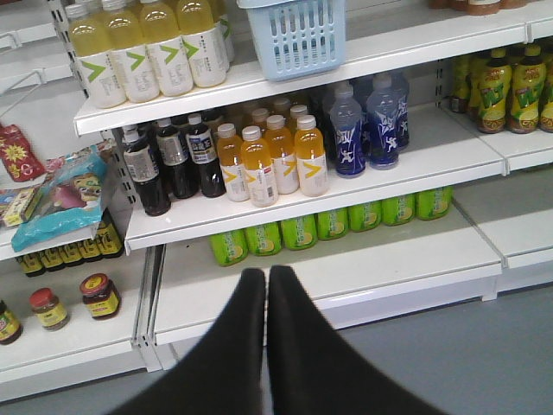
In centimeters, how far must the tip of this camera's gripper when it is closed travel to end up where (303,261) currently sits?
109.4

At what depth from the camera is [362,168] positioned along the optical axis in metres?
1.029

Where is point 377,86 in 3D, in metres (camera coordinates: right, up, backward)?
(0.249, 0.232, -0.953)

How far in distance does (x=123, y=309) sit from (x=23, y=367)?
262 millimetres

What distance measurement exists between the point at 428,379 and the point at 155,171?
0.804 meters

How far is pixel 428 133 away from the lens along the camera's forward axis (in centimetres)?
115.2

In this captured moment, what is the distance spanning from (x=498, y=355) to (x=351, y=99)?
2.316ft

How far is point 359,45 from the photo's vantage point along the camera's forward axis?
2.935ft

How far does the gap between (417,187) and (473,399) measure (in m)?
0.486

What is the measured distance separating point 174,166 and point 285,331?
3.226 feet

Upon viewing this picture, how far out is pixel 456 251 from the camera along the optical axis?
113.3 centimetres

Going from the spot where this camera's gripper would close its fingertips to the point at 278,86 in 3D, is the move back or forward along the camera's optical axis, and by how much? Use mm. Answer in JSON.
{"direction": "forward", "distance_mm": 692}

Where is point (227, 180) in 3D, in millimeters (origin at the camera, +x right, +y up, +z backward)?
(-88, 25, -1001)

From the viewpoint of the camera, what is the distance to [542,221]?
115.4 centimetres

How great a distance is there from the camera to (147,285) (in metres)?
1.224

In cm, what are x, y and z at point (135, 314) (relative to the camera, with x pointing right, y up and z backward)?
(-34.3, -32.6, -113.6)

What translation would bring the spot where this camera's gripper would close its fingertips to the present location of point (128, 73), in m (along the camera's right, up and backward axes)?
(-0.252, 0.247, -0.669)

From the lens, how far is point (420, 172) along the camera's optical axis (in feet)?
3.301

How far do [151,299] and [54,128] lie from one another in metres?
0.538

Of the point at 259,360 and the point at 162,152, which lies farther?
the point at 162,152

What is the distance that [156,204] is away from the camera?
3.382 ft

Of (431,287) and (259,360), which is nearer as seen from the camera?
(259,360)

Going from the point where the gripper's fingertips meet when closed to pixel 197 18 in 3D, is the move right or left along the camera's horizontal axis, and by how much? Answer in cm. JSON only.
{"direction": "left", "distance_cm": 12.2}

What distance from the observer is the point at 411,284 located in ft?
3.535
